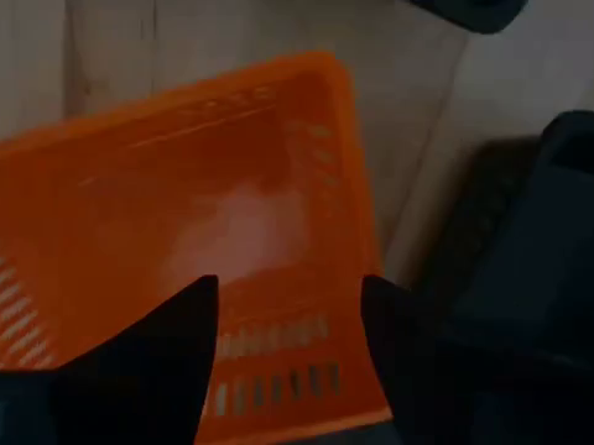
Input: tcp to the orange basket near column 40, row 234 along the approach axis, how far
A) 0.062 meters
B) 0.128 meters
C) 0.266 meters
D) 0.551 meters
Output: A)
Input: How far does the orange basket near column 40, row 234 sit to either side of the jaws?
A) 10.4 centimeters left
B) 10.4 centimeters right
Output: A)
